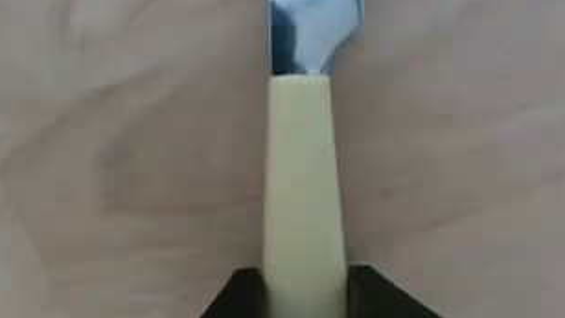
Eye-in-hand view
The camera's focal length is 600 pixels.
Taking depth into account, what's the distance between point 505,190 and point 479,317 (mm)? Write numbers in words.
Twenty-five millimetres
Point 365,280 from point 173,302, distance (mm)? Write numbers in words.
Forty millimetres
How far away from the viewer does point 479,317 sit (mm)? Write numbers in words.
One hundred seventeen millimetres
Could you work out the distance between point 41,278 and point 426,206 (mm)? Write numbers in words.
Seventy-six millimetres
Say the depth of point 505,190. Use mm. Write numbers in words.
One hundred fourteen millimetres
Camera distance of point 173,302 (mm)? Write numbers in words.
One hundred sixteen millimetres
